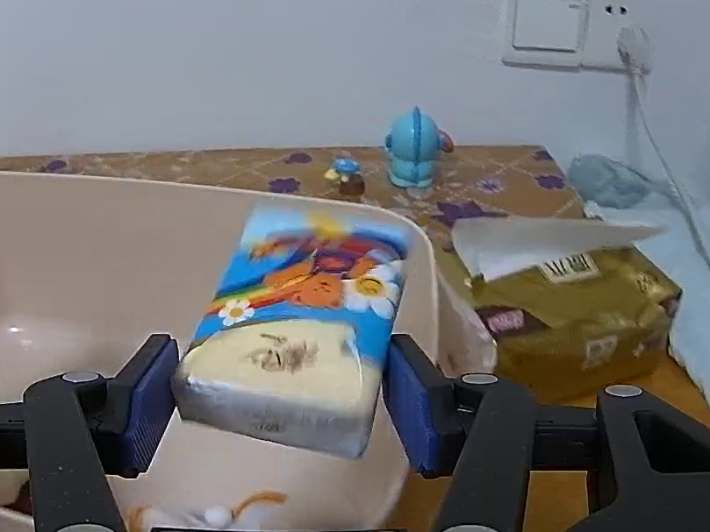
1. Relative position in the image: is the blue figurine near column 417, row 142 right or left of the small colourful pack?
right
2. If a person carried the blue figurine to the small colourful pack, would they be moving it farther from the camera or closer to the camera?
closer
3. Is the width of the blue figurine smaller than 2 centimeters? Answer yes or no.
no
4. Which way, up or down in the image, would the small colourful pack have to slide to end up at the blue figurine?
up
